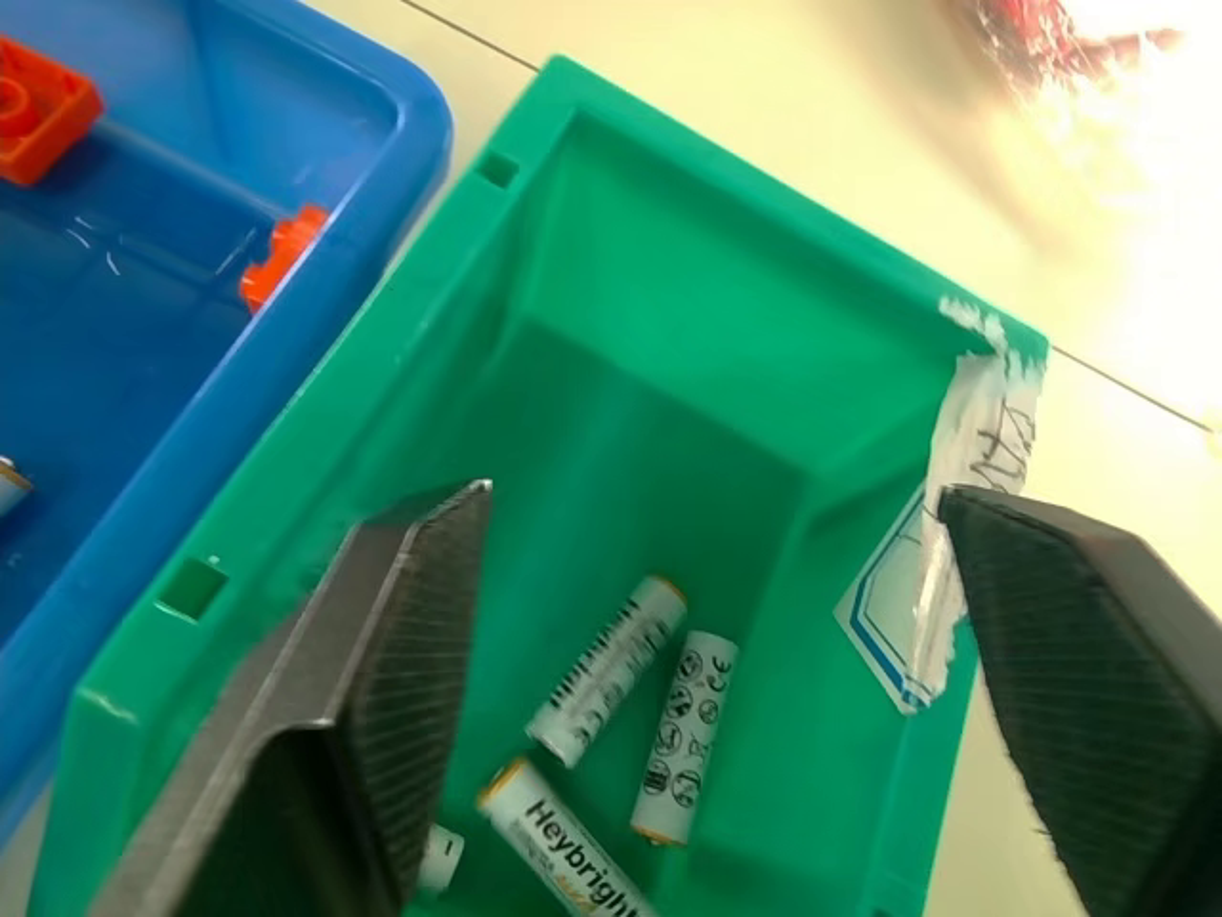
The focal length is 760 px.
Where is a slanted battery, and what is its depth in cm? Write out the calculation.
Location: (604, 669)
Endpoints: (548, 749), (669, 584)
Span in pixels = sqrt((669 - 548)**2 + (749 - 584)**2) = 205 px
Actual span ~ 5.1 cm
Depth = focal length * actual span / span in pixels = 760 * 5.1 / 205 = 18.9 cm
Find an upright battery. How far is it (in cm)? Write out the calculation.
Location: (684, 732)
Endpoints: (655, 843), (711, 633)
Span in pixels = sqrt((711 - 655)**2 + (843 - 633)**2) = 217 px
Actual span ~ 5.2 cm
Depth = focal length * actual span / span in pixels = 760 * 5.2 / 217 = 18.2 cm
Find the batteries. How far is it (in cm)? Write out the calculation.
Location: (558, 835)
Endpoints: (540, 877), (591, 834)
Span in pixels = sqrt((591 - 540)**2 + (877 - 834)**2) = 67 px
Actual span ~ 1.4 cm
Depth = focal length * actual span / span in pixels = 760 * 1.4 / 67 = 15.9 cm
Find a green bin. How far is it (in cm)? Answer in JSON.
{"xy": [632, 365], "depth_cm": 22.1}
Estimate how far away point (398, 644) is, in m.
0.065
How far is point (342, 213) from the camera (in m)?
0.146
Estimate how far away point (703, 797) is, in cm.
19.2
